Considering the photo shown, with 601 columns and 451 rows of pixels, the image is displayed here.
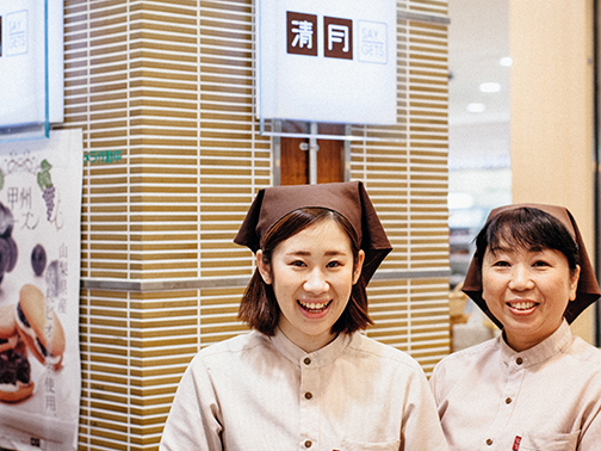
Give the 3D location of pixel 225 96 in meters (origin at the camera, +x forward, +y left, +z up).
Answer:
(3.14, 0.27, 0.47)

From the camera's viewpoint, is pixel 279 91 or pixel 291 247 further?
pixel 279 91

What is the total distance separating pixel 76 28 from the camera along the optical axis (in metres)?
3.19

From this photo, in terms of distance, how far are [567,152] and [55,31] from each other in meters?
2.83

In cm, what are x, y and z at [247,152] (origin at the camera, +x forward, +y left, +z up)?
(319, 19, 27)

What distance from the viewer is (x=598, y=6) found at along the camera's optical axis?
4.81 meters

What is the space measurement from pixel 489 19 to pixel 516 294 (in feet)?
22.0

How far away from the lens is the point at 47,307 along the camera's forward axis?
326cm

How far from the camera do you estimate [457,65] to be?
10.8 metres

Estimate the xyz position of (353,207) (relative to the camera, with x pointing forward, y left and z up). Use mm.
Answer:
(2041, -126, 44)

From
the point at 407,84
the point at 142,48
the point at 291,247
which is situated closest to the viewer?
the point at 291,247

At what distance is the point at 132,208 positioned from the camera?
3.00 m

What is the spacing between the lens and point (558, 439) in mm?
1992

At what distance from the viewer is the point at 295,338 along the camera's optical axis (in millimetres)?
2059

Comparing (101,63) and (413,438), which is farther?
(101,63)

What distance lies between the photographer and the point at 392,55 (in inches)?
133

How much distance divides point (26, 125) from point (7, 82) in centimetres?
17

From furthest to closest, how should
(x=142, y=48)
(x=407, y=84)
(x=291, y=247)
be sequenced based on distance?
(x=407, y=84) > (x=142, y=48) > (x=291, y=247)

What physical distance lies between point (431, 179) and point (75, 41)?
4.97 ft

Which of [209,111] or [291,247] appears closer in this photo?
[291,247]

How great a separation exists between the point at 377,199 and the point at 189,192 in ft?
2.63

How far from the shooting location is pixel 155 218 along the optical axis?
2993 mm

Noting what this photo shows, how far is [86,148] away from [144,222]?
40cm
